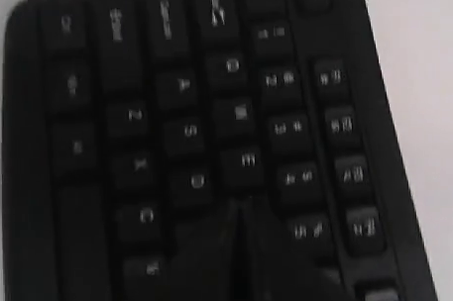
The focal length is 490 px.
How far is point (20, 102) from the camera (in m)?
0.181
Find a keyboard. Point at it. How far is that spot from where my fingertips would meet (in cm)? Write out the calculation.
Where the fingertips would meet: pixel (239, 260), depth ≈ 12.0 cm
Keyboard: pixel (86, 153), depth ≈ 17.3 cm
Ahead = object depth - fingertip depth = 17.3 - 12.0 = 5.3 cm
Right of the fingertips ≈ -5.3 cm
Down from the fingertips ≈ -2.3 cm
Distance = sqrt(ahead^2 + right^2 + down^2) = sqrt(5.3^2 + (-5.3)^2 + (-2.3)^2) = 7.8 cm
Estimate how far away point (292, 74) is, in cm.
17.9
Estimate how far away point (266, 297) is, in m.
0.072
